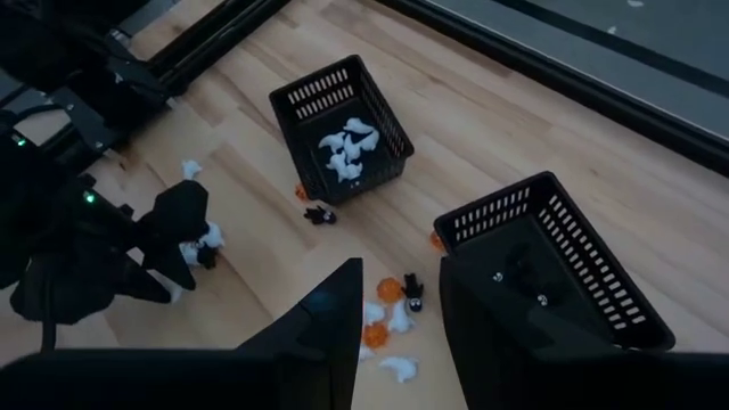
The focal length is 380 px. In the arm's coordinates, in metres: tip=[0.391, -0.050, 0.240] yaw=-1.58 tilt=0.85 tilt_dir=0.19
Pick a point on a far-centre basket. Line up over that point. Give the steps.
Far-centre basket: pixel (335, 96)
Spot straight below the gripper: (441, 352)
Gap right in the picture ≈ -0.100 m
Gap up in the picture ≈ 0.292 m
Picture right, in the arm's axes = (cos(yaw), sin(yaw)) = (cos(-1.58), sin(-1.58)) = (-0.009, -1.000)
Picture up, in the arm's axes = (-sin(yaw), cos(yaw)) = (1.000, -0.009)
Move = gap right × picture right + gap up × picture up = -0.100 × (-0.009, -1.000) + 0.292 × (1.000, -0.009) = (0.293, 0.097) m
Target = tip + move = (0.391, -0.050) + (0.293, 0.097) = (0.684, 0.047) m
Length of the move = √(0.293² + 0.097²) = 0.309 m
Lined up already (within 0.02 m)? 0.309 ≥ 0.02, so no
